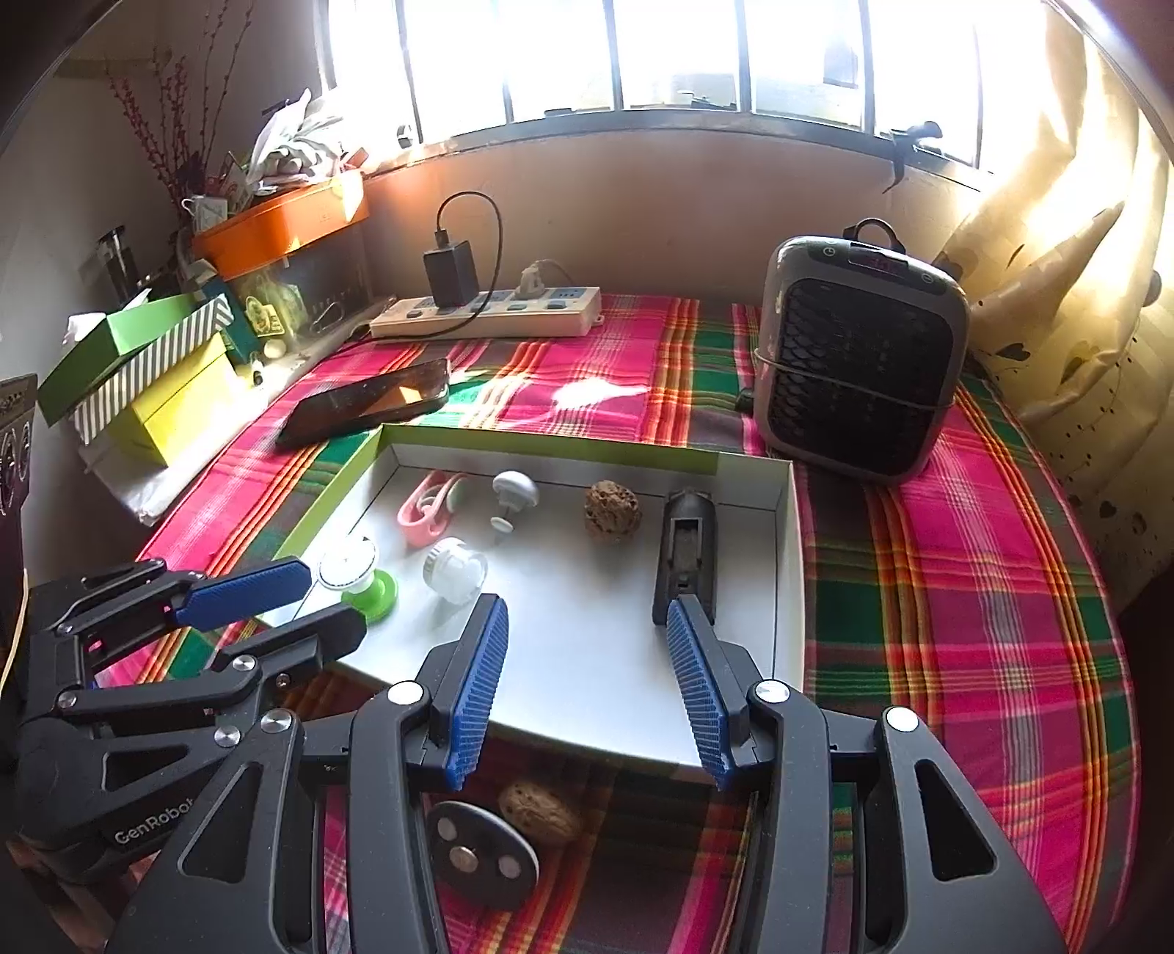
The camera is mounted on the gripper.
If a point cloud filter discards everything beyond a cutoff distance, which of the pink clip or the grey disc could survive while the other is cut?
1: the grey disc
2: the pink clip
1: the grey disc

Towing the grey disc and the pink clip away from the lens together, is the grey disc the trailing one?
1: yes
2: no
1: yes

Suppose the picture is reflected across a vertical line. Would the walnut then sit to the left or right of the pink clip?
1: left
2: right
1: left

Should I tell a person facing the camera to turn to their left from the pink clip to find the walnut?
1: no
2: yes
2: yes

